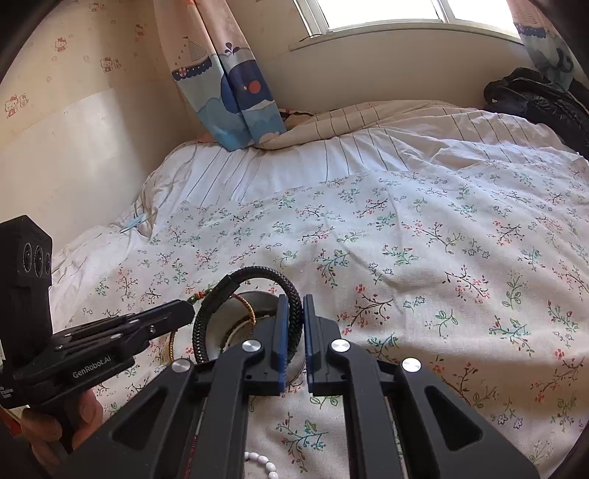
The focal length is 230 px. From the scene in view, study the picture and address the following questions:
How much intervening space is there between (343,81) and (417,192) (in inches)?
28.64

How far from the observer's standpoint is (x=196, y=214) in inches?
23.53

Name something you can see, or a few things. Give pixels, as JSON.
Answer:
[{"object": "braided leather bracelet", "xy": [290, 313]}]

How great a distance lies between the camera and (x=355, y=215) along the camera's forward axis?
1.162 ft

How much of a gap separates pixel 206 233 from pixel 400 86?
908 millimetres

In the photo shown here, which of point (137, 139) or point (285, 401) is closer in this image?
point (285, 401)

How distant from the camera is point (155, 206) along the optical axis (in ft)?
1.975

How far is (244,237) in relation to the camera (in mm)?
405

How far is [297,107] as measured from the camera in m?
0.869

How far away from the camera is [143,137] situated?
769mm

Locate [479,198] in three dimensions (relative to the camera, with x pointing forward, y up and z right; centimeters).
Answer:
(25.1, 7.4, 27.6)

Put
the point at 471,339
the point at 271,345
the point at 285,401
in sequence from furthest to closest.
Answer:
the point at 285,401 > the point at 471,339 > the point at 271,345

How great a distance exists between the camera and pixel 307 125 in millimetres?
745

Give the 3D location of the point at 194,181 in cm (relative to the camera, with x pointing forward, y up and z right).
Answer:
(65.9, 21.3, -32.5)

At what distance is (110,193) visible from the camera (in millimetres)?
644

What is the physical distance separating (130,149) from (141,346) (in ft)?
3.265

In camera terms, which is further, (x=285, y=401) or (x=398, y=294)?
(x=398, y=294)

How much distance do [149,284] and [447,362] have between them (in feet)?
1.666
